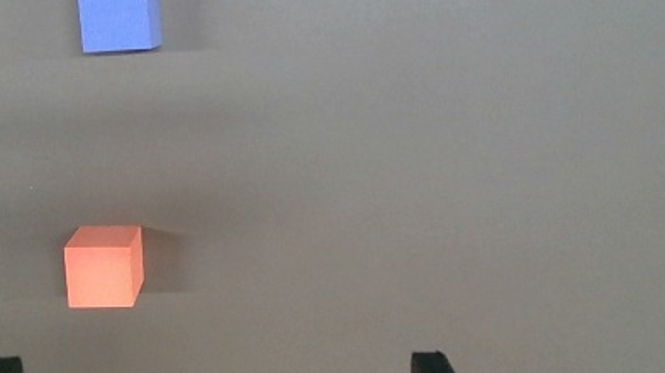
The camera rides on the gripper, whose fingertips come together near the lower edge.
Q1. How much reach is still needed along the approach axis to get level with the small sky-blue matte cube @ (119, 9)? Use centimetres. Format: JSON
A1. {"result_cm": 41.6}

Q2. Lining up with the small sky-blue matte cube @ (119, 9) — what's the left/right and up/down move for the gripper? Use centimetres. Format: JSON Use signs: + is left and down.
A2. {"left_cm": 10.7, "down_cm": -11.3}

